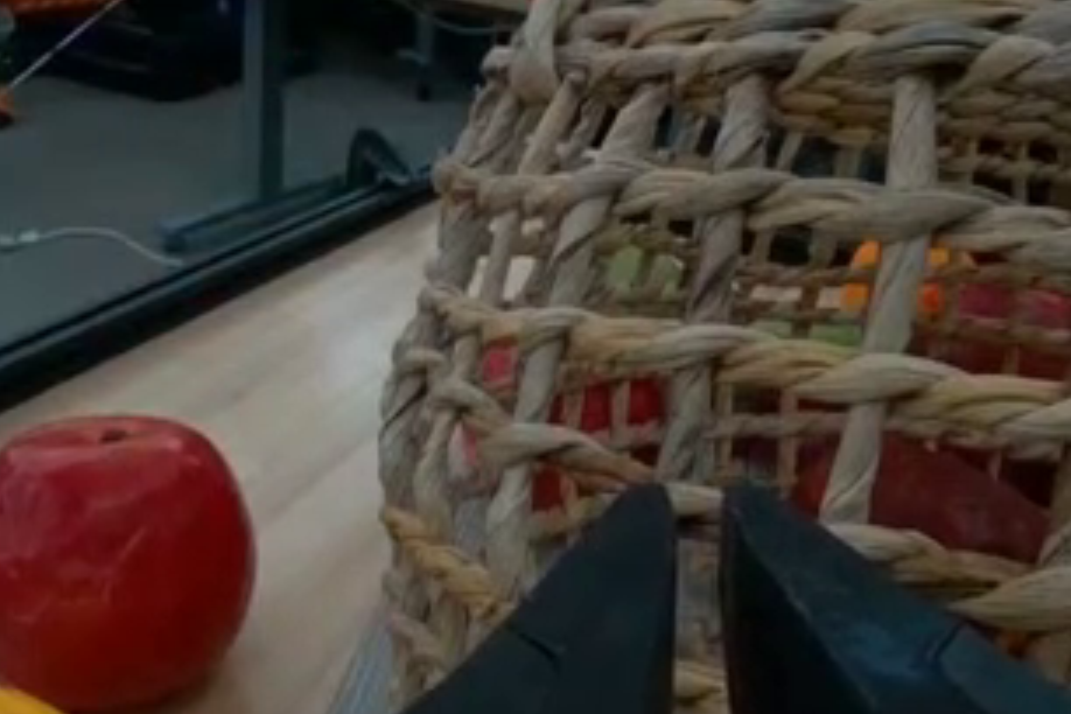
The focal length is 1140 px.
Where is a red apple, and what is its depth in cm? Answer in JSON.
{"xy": [106, 526], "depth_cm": 28.8}
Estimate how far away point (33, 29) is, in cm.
359.8
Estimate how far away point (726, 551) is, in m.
0.101
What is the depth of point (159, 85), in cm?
369.5
